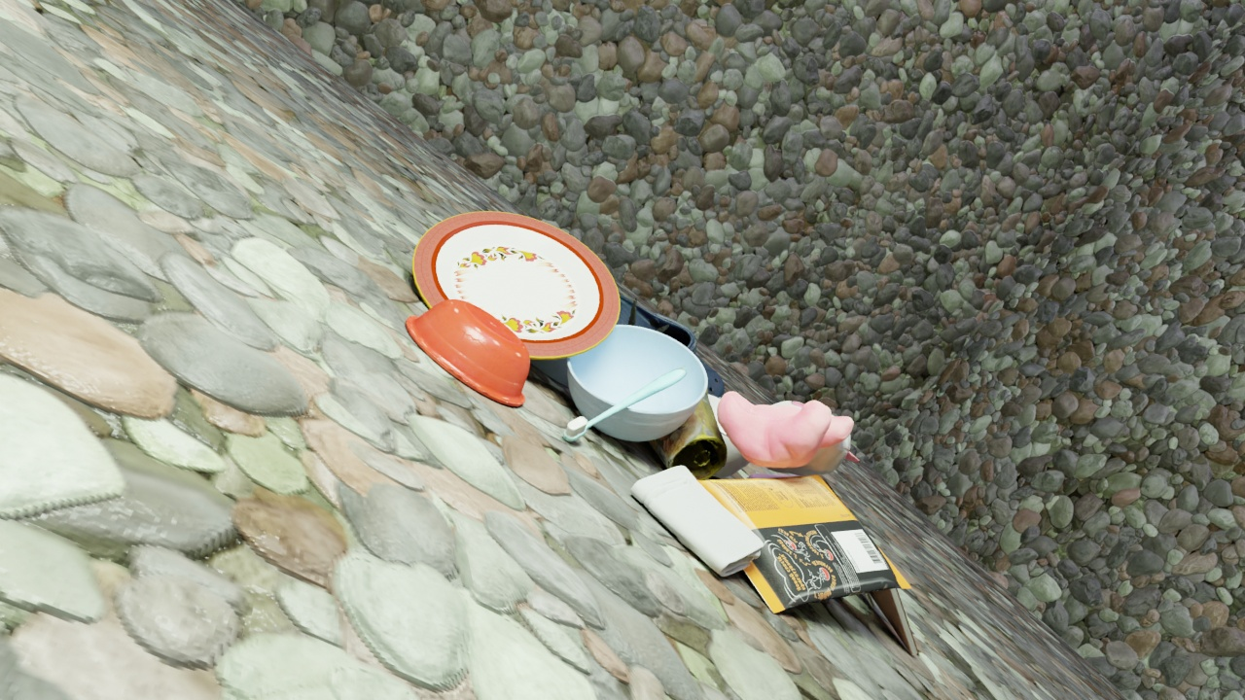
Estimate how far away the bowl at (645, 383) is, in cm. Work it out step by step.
Edge pixels: (567, 383), (708, 383)
Physical span ≈ 15.1 cm
Span in the image = 708 - 567 = 141 px
Focal length ≈ 890 px
Distance = focal length * physical span / span in the image = 890 * 15.1 / 141 = 95.3 cm
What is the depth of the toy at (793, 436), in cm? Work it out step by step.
Edge pixels: (717, 414), (853, 429)
Physical span ≈ 15.6 cm
Span in the image = sqrt((853 - 717)^2 + (429 - 414)^2) = 137 px
Distance = focal length * physical span / span in the image = 890 * 15.6 / 137 = 101.3 cm
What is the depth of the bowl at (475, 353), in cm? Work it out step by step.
Edge pixels: (407, 318), (524, 400)
Physical span ≈ 13.0 cm
Span in the image = sqrt((524 - 407)^2 + (400 - 318)^2) = 143 px
Distance = focal length * physical span / span in the image = 890 * 13.0 / 143 = 80.9 cm
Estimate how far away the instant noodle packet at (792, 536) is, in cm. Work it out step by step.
Edge pixels: (701, 481), (909, 587)
Physical span ≈ 23.6 cm
Span in the image = sqrt((909 - 701)^2 + (587 - 481)^2) = 233 px
Distance = focal length * physical span / span in the image = 890 * 23.6 / 233 = 90.1 cm
